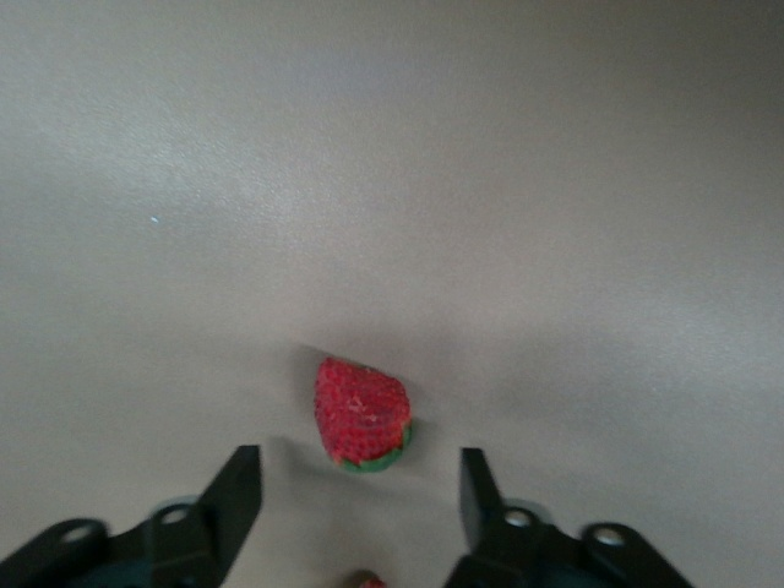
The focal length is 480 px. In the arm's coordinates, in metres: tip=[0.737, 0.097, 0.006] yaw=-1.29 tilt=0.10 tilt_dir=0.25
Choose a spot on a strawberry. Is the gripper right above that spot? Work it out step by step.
Strawberry: pixel (363, 409)
Spot straight below the gripper: (363, 468)
Error right in the picture ≈ 0.001 m
Error up in the picture ≈ 0.025 m
Picture right, in the arm's axes = (cos(yaw), sin(yaw)) = (cos(-1.29), sin(-1.29)) = (0.277, -0.961)
Picture up, in the arm's axes = (-sin(yaw), cos(yaw)) = (0.961, 0.277)
Move = error right × picture right + error up × picture up = 0.001 × (0.277, -0.961) + 0.025 × (0.961, 0.277) = (0.024, 0.006) m
Target = tip + move = (0.737, 0.097) + (0.024, 0.006) = (0.761, 0.103) m
Length of the move = √(0.024² + 0.006²) = 0.025 m
Lined up (within 0.02 m)? 0.025 ≥ 0.02, so no
